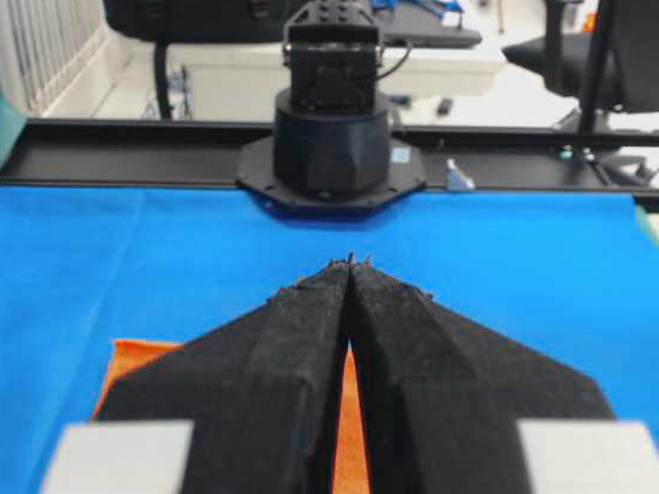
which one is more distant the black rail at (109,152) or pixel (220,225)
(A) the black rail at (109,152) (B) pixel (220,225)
(A) the black rail at (109,152)

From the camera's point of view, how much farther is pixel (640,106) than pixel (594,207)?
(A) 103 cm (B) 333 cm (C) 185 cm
(A) 103 cm

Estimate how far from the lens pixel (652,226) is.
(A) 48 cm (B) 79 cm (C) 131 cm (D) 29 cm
(B) 79 cm

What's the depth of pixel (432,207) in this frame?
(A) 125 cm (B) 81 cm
(B) 81 cm

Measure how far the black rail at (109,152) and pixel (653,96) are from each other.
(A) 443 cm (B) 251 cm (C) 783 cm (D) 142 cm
(D) 142 cm

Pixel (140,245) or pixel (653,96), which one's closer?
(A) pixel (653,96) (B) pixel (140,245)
(B) pixel (140,245)

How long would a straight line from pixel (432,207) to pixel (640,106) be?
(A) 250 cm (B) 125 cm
(B) 125 cm

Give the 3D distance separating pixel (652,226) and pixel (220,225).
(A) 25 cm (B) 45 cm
(B) 45 cm

